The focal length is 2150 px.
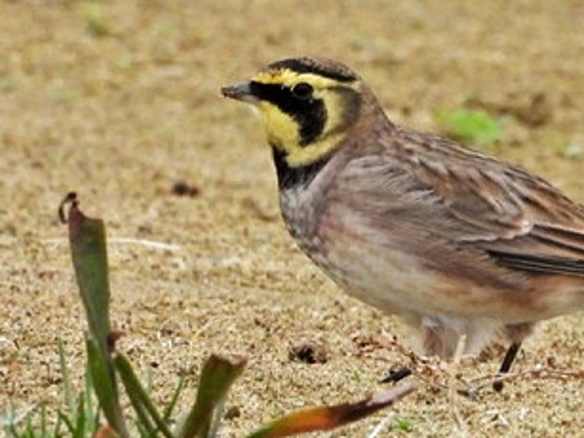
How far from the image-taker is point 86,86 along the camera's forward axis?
10290mm

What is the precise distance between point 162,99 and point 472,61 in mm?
1676

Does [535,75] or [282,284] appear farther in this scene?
[535,75]

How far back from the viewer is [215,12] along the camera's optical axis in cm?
1129

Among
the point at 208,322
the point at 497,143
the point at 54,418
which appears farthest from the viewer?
the point at 497,143

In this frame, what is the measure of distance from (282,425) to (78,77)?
18.3ft

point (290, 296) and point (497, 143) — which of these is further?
point (497, 143)

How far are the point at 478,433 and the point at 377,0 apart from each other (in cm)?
606

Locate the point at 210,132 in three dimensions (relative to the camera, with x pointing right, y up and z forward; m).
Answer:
(-0.38, 0.40, 9.95)

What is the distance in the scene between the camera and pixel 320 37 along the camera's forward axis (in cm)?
1094

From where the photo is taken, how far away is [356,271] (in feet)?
21.8

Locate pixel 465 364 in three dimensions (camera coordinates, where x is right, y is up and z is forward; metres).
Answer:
(0.56, -0.47, 6.90)

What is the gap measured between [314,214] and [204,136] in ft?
10.1

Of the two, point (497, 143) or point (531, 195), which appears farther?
point (497, 143)

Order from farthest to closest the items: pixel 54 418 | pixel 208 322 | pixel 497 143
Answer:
pixel 497 143 → pixel 208 322 → pixel 54 418

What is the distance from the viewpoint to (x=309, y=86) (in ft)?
23.3

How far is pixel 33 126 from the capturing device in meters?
9.68

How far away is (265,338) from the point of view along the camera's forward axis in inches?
270

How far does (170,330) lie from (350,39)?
4.35 metres

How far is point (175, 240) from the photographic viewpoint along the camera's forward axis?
26.8 feet

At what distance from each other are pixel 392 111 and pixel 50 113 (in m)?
1.61

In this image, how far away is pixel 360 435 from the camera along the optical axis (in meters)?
5.79

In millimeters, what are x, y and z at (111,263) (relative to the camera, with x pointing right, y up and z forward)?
(-652, -161, 7786)
